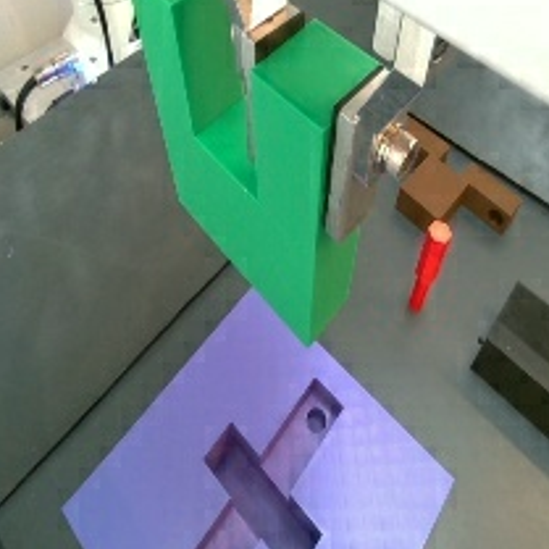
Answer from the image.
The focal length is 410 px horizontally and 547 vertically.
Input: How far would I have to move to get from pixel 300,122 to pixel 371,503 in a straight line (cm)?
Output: Around 28.2 cm.
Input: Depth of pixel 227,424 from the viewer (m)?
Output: Around 0.368 m.
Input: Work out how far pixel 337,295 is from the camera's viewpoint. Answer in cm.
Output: Around 19.7 cm.
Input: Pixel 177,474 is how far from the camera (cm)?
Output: Around 35.0 cm.
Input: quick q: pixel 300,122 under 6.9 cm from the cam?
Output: No.
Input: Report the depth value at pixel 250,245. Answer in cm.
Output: Around 19.7 cm.
